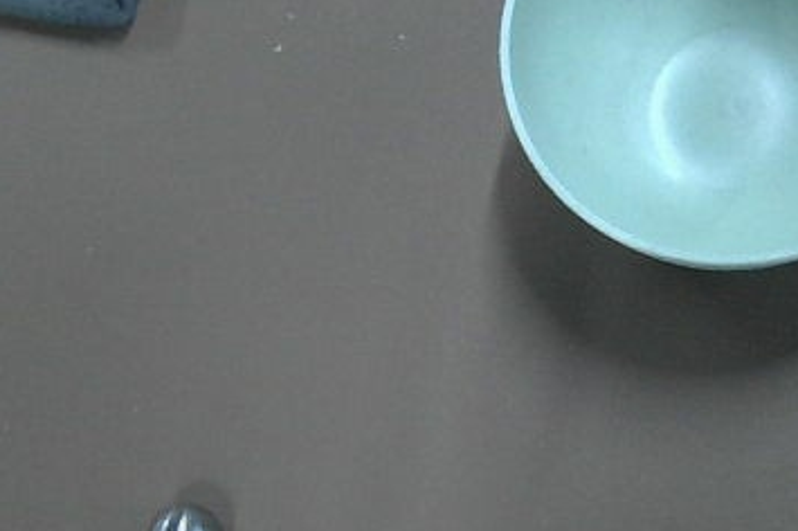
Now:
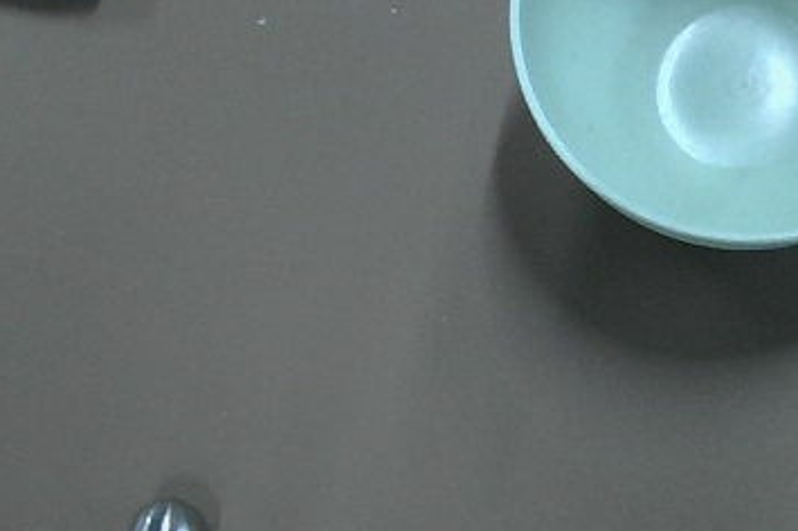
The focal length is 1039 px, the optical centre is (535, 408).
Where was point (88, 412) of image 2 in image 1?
[114, 421]
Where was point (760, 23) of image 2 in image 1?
[753, 46]
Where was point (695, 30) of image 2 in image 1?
[688, 54]
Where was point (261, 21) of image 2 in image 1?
[278, 49]
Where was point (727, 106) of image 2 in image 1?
[719, 128]
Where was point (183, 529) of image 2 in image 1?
out of view
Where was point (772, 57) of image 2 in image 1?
[764, 79]
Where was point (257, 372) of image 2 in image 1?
[270, 384]
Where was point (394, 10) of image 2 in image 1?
[402, 37]
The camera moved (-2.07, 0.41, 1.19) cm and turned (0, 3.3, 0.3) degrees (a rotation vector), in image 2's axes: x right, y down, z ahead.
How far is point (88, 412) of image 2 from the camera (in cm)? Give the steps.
Match in image 1: (114, 421)
Lens distortion: small
Corrected for the turn = (114, 421) rotated by (0, -3.3, -0.3) degrees = (43, 424)
Shift in x = 43 − 88 = -45 px
Pixels from centre = 43 − 535 = -492 px
Depth = (focal length × move right − pixels from centre × move ahead) ÷ shift = (1039 × (-2.07) − (-492) × 1.19) ÷ (-45) = (-2150.73 − (-585.48)) ÷ (-45) = -1565.25 ÷ (-45) = 34.8 cm
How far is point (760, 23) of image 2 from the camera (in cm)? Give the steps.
Match in image 1: (753, 46)
Lens distortion: small
Corrected for the turn = (753, 46) rotated by (0, -3.3, -0.3) degrees = (689, 49)
Shift in x = 689 − 760 = -71 px
Pixels from centre = 689 − 535 = 154 px
Depth = (focal length × move right − pixels from centre × move ahead) ÷ shift = (1039 × (-2.07) − 154 × 1.19) ÷ (-71) = (-2150.73 − 183.26) ÷ (-71) = -2333.99 ÷ (-71) = 32.9 cm
